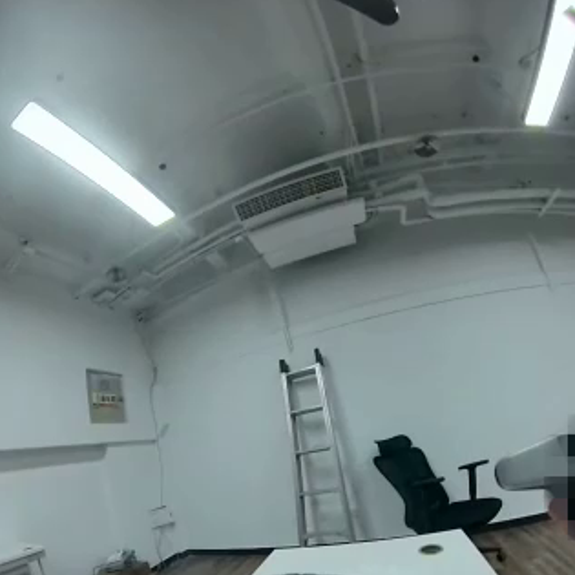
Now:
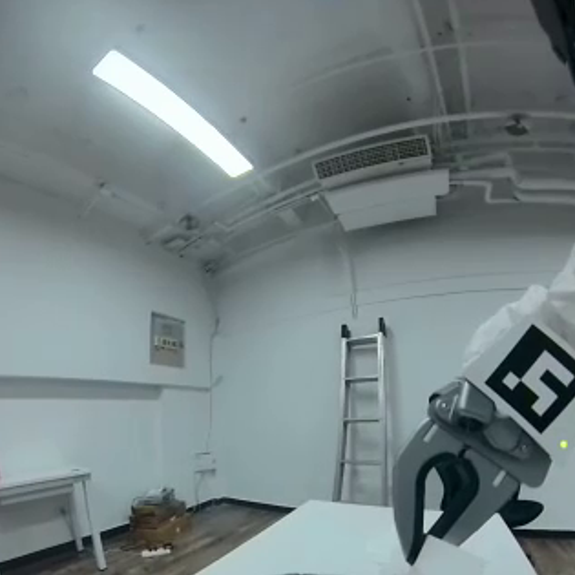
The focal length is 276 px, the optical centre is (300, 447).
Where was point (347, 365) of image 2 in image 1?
[291, 399]
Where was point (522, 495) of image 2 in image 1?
[480, 494]
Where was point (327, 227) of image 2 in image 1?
[253, 266]
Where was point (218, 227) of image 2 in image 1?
[145, 276]
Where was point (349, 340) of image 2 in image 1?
[289, 374]
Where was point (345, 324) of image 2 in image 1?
[283, 358]
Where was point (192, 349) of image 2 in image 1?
[132, 402]
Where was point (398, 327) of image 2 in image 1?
[333, 356]
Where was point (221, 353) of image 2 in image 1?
[163, 402]
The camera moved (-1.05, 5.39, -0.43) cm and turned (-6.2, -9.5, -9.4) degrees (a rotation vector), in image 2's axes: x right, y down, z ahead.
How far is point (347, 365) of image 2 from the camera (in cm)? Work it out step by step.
Match in image 1: (291, 399)
Lens distortion: small
Corrected for the turn = (291, 399) rotated by (6.2, 9.5, 9.4) degrees = (348, 370)
Disparity in y = 370 - 365 = 5 px, too small to triangulate
Depth ≈ 225.1 cm
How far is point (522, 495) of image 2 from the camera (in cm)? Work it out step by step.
Match in image 1: (480, 494)
Lens distortion: too large to triangulate
Depth ≈ 182.5 cm
